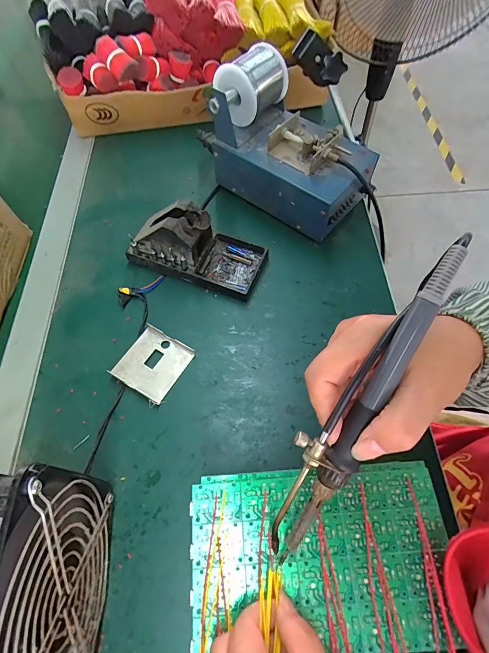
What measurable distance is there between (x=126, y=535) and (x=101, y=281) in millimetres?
287

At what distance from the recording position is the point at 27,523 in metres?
0.193

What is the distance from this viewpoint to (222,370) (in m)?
0.381

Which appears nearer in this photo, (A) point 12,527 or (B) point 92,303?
(A) point 12,527

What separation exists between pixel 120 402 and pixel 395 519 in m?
0.267

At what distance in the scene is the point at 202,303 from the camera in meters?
0.424

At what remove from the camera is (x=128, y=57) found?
1.724 feet

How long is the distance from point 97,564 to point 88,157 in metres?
0.560

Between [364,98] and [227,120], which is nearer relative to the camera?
[227,120]

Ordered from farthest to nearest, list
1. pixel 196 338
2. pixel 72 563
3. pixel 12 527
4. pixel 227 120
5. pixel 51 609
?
pixel 227 120
pixel 196 338
pixel 72 563
pixel 51 609
pixel 12 527

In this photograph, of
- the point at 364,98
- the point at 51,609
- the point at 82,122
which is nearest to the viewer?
the point at 51,609

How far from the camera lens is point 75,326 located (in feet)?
1.345

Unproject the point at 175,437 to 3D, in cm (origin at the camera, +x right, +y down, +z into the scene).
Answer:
(-6.8, 10.9, 34.7)

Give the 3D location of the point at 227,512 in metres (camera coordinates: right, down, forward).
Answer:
(-0.012, 0.132, 0.251)

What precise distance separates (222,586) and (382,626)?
0.103 m

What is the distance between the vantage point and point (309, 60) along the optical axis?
438mm

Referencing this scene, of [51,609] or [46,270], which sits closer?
[51,609]

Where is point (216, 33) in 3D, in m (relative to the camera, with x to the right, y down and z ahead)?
(-0.047, -0.486, 0.590)

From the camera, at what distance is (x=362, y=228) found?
0.486m

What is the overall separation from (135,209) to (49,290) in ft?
0.549

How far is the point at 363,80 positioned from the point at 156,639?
49.96 inches

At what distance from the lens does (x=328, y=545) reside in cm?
24.3

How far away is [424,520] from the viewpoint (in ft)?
0.819
